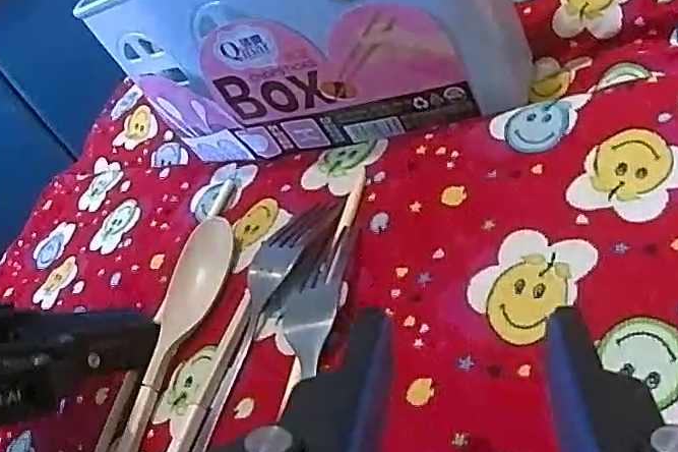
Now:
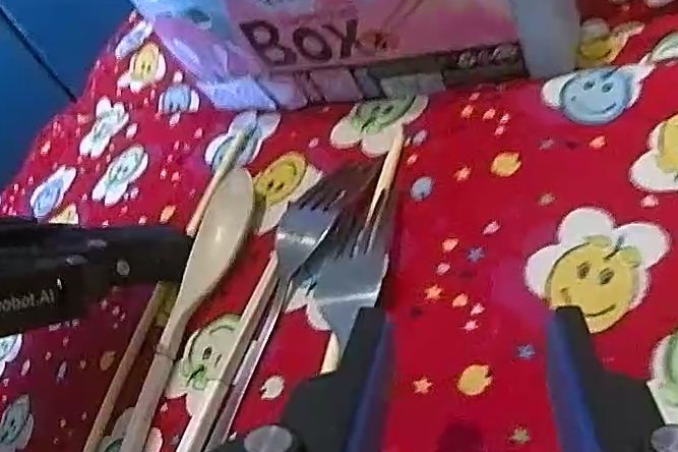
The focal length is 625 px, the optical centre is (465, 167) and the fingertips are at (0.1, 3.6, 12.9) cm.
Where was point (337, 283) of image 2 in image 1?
[301, 312]
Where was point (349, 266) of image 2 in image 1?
[312, 296]
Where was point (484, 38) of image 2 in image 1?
[433, 81]
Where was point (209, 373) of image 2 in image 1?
[190, 399]
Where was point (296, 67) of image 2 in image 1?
[267, 119]
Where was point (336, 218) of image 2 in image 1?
[301, 254]
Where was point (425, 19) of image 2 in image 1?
[377, 67]
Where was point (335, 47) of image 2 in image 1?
[300, 98]
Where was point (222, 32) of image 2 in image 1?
[199, 88]
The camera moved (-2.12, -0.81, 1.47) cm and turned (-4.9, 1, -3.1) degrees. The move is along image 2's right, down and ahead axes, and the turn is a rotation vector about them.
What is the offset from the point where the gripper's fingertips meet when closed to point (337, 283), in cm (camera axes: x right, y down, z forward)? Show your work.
Match in image 1: (301, 312)
Lens distortion: too large to triangulate
Depth ≈ 18.7 cm
Right of the camera ≈ -4.0 cm
Down from the camera ≈ 3.6 cm
From the fingertips = (right, down, depth) - fingertips = (-4.0, 3.6, 18.7) - (0.1, 3.6, 12.9) = (-4.1, 0.0, 5.8) cm
Would closing now pinch that exact spot? no
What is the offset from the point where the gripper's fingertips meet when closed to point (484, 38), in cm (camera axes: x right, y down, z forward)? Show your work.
Match in image 1: (433, 81)
Lens distortion: small
Without the rotation = (433, 81) rotated by (4.9, -1, 3.1) degrees = (428, 24)
Shift in x = 428 - 484 = -56 px
Pixels from centre = 428 - 465 = -37 px
Depth = (focal length * move right - pixels from centre * move ahead) / shift = (625 * (-2.12) - (-37) * 1.47) / (-56) = (-1325 - (-54.39)) / (-56) = -1270.61 / (-56) = 22.7 cm
Right of the camera = (x - centre x) * depth / focal length = (484 - 465) * 22.7 / 625 = 0.7 cm
Down from the camera = (y - centre y) * depth / focal length = (38 - 167) * 22.7 / 625 = -4.7 cm
From the fingertips = (right, down, depth) - fingertips = (0.7, -4.7, 22.7) - (0.1, 3.6, 12.9) = (0.6, -8.3, 9.8) cm
Would closing now pinch that exact spot? no
